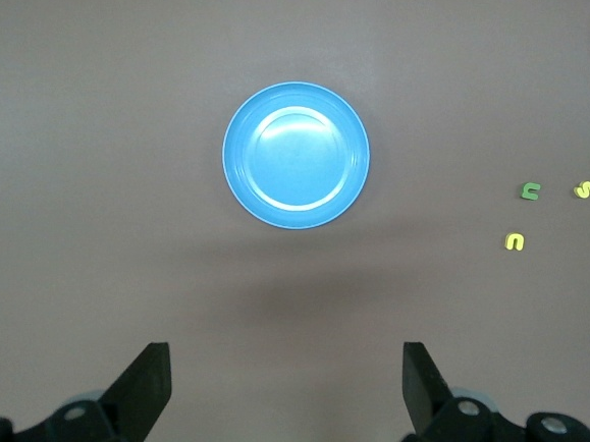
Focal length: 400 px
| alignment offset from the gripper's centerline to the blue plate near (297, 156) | left 12 mm, up 92 mm |
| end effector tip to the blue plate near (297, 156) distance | 404 mm |
